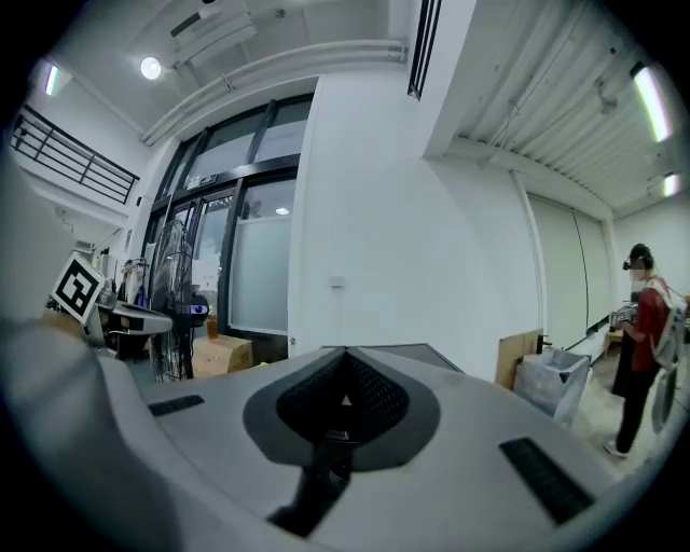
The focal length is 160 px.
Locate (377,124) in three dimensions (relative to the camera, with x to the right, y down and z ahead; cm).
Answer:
(31.5, -157.7, 140.8)

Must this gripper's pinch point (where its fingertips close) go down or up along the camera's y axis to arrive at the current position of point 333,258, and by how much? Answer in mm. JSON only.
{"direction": "up", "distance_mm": 141}

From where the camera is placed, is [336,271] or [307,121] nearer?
[336,271]

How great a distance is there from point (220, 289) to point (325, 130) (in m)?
2.119

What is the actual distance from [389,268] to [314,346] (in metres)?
0.813

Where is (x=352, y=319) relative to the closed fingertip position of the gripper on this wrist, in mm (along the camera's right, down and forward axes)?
(31, 311, 1051)

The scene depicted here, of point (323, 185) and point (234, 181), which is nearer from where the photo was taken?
point (323, 185)

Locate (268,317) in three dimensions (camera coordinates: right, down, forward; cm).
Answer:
(-82.8, 49.7, 156.1)

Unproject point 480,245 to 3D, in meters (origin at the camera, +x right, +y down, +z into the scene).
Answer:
(1.121, -0.209, 1.163)

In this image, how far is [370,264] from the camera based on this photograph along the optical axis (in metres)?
1.204

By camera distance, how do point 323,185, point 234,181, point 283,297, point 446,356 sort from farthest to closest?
point 234,181 > point 283,297 > point 323,185 > point 446,356

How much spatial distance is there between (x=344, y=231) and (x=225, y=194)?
1.917 metres

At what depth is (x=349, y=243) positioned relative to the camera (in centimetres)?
123.8

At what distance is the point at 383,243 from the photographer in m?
1.219

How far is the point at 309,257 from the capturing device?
4.094 feet

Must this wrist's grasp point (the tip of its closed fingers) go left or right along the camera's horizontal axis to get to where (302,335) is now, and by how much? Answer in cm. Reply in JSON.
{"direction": "left", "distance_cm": 34.5}

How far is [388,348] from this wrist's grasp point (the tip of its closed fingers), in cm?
84.4

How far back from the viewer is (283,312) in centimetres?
155.2

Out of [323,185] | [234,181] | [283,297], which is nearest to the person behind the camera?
[323,185]

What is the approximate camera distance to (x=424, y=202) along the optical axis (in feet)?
4.076

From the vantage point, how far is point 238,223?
5.797 ft

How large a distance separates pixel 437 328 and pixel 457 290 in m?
0.334

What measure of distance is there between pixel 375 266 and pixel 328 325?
557 mm

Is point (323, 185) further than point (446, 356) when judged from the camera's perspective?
Yes

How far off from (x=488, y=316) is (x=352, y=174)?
1.692 meters

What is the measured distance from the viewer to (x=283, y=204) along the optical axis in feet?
5.752

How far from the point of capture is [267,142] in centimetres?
197.9
